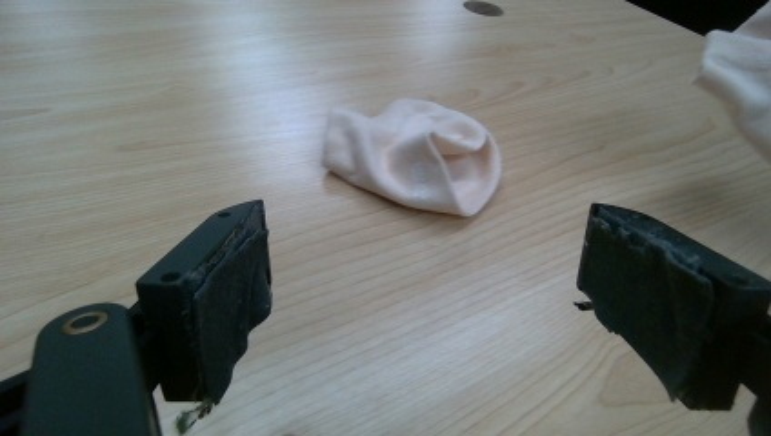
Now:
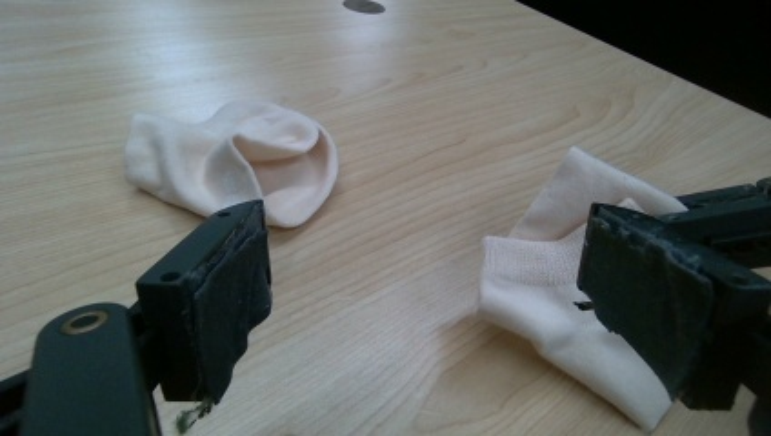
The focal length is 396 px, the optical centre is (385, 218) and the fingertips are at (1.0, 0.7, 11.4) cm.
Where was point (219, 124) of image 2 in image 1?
[392, 119]
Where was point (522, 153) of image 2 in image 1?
[661, 163]
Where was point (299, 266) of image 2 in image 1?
[476, 251]
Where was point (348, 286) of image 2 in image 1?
[521, 273]
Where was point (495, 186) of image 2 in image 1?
[640, 193]
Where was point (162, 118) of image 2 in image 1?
[353, 112]
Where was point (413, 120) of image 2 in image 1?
[552, 124]
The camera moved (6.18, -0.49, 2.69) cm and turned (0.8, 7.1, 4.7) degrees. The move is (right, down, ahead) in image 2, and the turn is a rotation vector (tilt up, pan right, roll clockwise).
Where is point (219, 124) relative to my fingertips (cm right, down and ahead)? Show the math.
In image 1: (392, 119)
Lens distortion: small
Corrected for the turn = (392, 119) rotated by (-0.8, -7.1, -4.7) degrees = (335, 126)
Parallax in x = 335 - 219 = 116 px
Pixels from centre = 335 - 385 = -50 px
Depth = (focal length * move right - pixels from centre * move ahead) / parallax = (396 * 6.18 - (-50) * 2.69) / 116 = (2447.28 - (-134.5)) / 116 = 2581.78 / 116 = 22.3 cm
Right of the camera = (x - centre x) * depth / focal length = (219 - 385) * 22.3 / 396 = -9.3 cm
Down from the camera = (y - centre y) * depth / focal length = (124 - 218) * 22.3 / 396 = -5.3 cm
From the fingertips = (right, down, depth) - fingertips = (-9.3, -5.3, 22.3) - (1.0, 0.7, 11.4) = (-10.3, -6.0, 10.9) cm
If I closed now, would that point be between the fingertips? no
